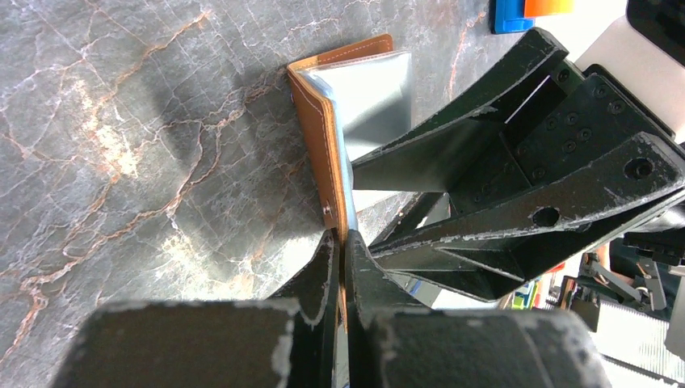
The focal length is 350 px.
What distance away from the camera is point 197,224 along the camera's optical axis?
15.3cm

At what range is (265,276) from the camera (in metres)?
0.19

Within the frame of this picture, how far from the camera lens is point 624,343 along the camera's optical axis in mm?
3419

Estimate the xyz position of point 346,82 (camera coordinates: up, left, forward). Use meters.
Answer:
(0.066, 0.001, 0.205)

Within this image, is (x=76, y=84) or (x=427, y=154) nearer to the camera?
(x=76, y=84)

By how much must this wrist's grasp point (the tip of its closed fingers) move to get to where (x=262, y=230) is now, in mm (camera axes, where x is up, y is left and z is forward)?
(0, 42, 33)

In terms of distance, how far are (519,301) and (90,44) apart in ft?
2.74

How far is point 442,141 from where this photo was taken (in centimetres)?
17.7

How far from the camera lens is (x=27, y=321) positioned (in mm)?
112

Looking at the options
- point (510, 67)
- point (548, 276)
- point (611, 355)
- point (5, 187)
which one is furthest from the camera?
point (611, 355)

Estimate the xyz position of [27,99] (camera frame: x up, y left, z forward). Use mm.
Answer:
(29, 95, 103)

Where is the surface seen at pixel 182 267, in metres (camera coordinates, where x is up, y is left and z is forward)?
(-0.031, 0.072, 0.151)

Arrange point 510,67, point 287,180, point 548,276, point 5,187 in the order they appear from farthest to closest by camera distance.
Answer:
point 548,276, point 287,180, point 510,67, point 5,187

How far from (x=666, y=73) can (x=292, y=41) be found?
160 millimetres

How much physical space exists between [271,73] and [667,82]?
6.48 inches

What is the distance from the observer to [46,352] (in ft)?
0.38

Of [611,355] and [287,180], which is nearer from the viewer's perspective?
[287,180]

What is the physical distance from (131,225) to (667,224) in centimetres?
27.4

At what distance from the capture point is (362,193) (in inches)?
9.56

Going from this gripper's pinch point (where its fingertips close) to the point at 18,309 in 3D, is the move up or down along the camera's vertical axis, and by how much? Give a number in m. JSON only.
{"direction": "down", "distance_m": 0.018}

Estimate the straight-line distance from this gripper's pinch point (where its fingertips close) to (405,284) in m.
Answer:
0.20

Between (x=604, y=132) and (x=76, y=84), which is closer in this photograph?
(x=76, y=84)

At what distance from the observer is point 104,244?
0.411 ft

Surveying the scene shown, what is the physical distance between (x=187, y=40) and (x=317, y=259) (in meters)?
0.10

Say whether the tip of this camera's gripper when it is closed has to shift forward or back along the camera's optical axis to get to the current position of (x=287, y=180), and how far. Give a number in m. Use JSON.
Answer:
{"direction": "forward", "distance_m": 0.041}

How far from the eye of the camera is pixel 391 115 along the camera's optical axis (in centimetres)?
24.7

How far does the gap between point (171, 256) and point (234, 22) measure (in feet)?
0.34
